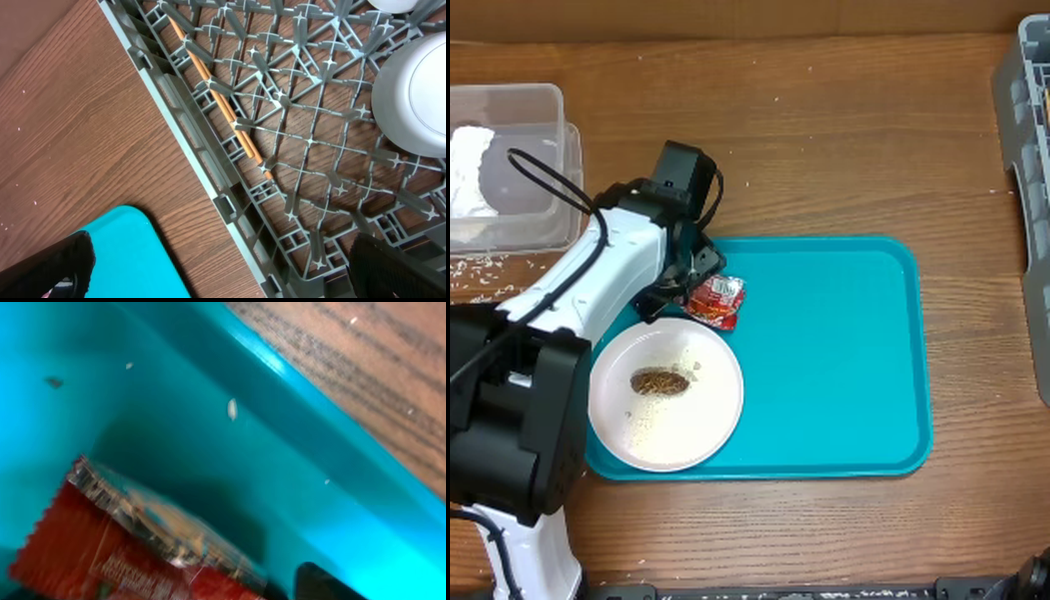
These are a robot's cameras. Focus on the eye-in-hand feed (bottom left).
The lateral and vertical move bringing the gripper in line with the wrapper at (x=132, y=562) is 1 centimetre to the left and 2 centimetres up.
